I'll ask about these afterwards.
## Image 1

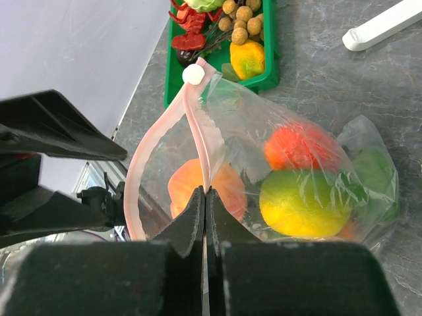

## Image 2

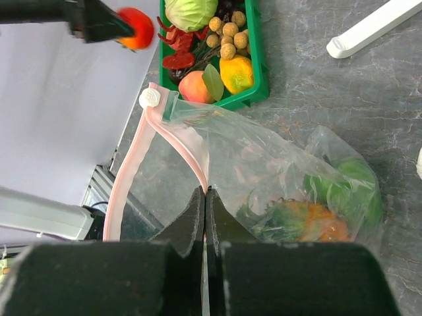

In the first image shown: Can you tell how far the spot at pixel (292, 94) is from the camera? 44.0 cm
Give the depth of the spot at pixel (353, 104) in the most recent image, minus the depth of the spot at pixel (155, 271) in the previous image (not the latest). 34.4 cm
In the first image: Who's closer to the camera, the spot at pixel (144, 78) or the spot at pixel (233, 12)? the spot at pixel (233, 12)
